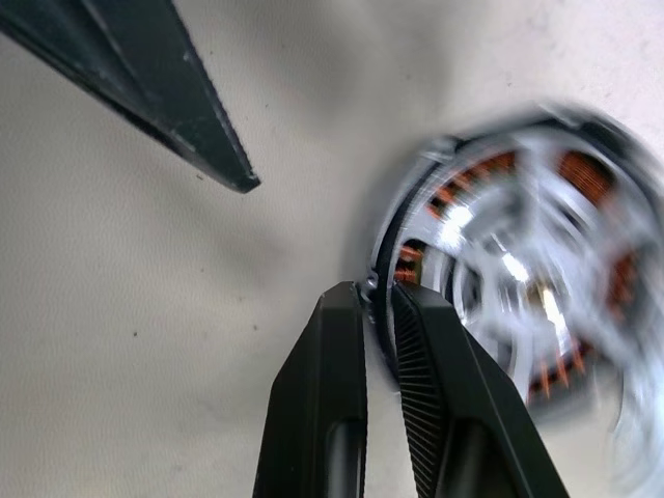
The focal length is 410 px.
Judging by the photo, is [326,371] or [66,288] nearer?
[326,371]

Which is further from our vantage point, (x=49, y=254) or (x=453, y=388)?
(x=49, y=254)

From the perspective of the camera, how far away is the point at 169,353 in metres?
0.104

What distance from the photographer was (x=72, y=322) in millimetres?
96

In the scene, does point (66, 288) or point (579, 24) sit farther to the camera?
point (579, 24)

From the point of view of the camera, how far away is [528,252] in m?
0.102

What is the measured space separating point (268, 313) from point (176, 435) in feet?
0.129

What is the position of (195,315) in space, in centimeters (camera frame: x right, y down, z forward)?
(-3.4, 1.7, 10.5)

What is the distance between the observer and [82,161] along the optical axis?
8.9 cm

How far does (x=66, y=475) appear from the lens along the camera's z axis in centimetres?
9.9

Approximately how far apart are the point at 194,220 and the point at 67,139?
0.031 meters

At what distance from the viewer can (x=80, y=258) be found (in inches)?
3.71

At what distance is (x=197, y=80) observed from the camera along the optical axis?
5.7 cm

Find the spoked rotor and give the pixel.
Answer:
(507, 279)

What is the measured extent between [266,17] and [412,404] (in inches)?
3.79

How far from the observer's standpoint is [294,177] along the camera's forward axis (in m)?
0.109

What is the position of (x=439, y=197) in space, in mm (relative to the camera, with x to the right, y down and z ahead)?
(29, -14, 107)
